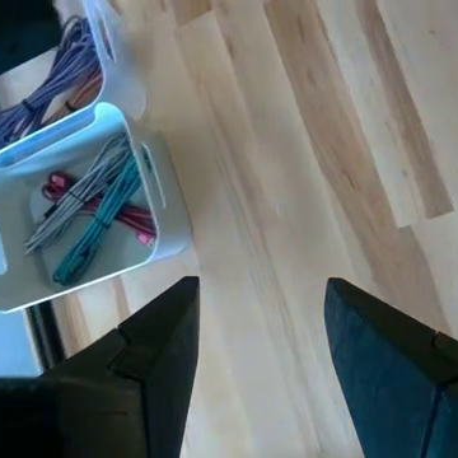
Prompt: Project the fingertip-to-white bin located at x=4, y=204 vector onto the approach axis: how long is it? A rough figure will do. Reply in plain English.
Response: The white bin located at x=4, y=204 is 32 cm ahead.

Prompt: How far does the white bin located at x=4, y=204 sit to either side of the jaws? A rough figure will do. Reply in plain English.
Response: Roughly 25 cm to the left for the white bin located at x=4, y=204.

